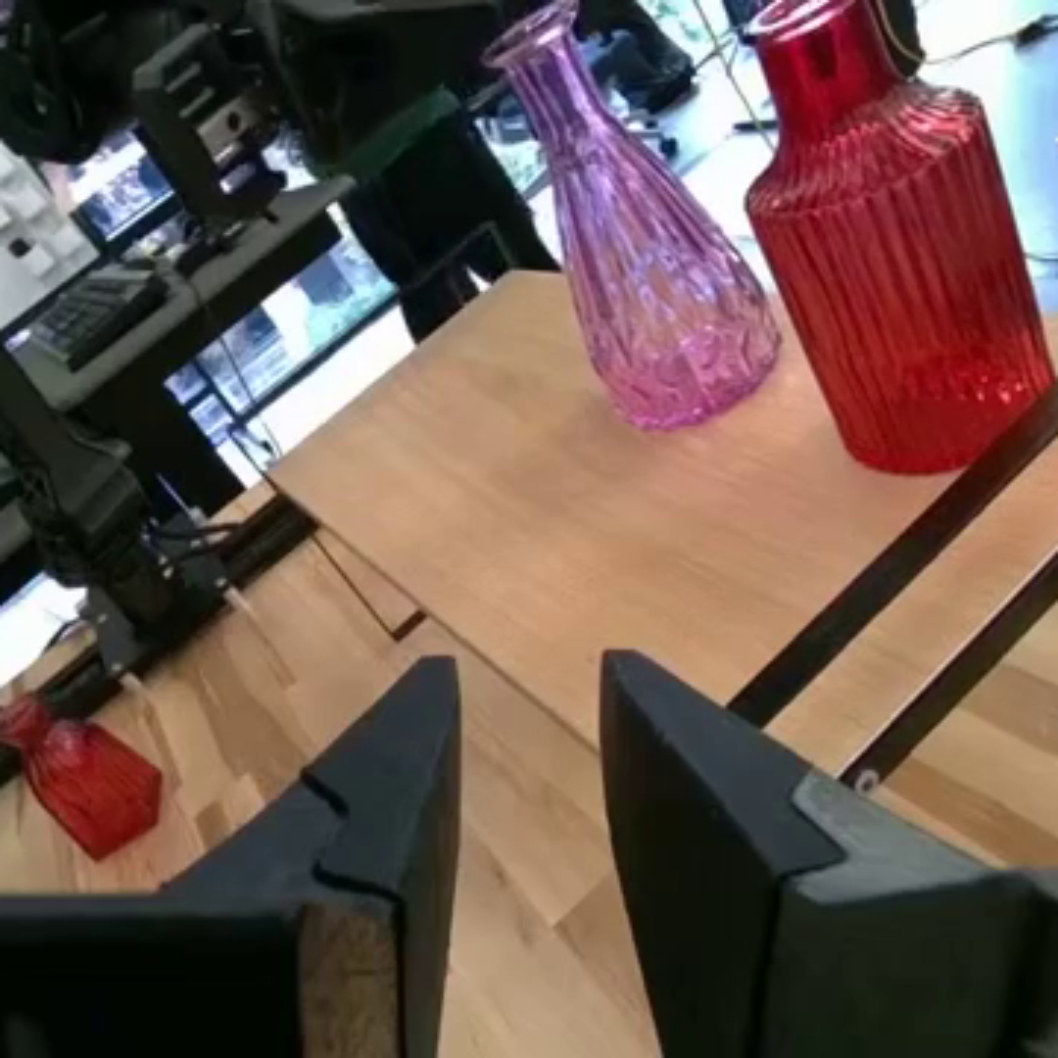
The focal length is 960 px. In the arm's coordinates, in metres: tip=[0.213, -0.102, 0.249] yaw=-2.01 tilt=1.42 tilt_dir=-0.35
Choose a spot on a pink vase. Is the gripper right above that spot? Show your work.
Pink vase: pixel (665, 289)
Spot straight below the gripper: below the picture
Offset right in the picture ~ 0.046 m
Offset up in the picture ~ 0.248 m
Picture right, in the arm's axes = (cos(yaw), sin(yaw)) = (cos(-2.01), sin(-2.01)) = (-0.425, -0.905)
Picture up, in the arm's axes = (-sin(yaw), cos(yaw)) = (0.905, -0.425)
Move = offset right * picture right + offset up * picture up = 0.046 * (-0.425, -0.905) + 0.248 * (0.905, -0.425) = (0.205, -0.147) m
New position = tip + move = (0.213, -0.102) + (0.205, -0.147) = (0.418, -0.249) m
Distance to move = sqrt(0.205**2 + (-0.147)**2) = 0.252 m
Lined up (within 0.02 m)? 0.252 >= 0.02, so no
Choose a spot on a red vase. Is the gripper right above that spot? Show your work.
Red vase: pixel (880, 216)
Spot straight below the gripper: below the picture
Offset right in the picture ~ 0.092 m
Offset up in the picture ~ 0.149 m
Picture right, in the arm's axes = (cos(yaw), sin(yaw)) = (cos(-2.01), sin(-2.01)) = (-0.425, -0.905)
Picture up, in the arm's axes = (-sin(yaw), cos(yaw)) = (0.905, -0.425)
Move = offset right * picture right + offset up * picture up = 0.092 * (-0.425, -0.905) + 0.149 * (0.905, -0.425) = (0.096, -0.147) m
New position = tip + move = (0.213, -0.102) + (0.096, -0.147) = (0.309, -0.249) m
Distance to move = sqrt(0.096**2 + (-0.147)**2) = 0.176 m
Lined up (within 0.02 m)? 0.176 >= 0.02, so no
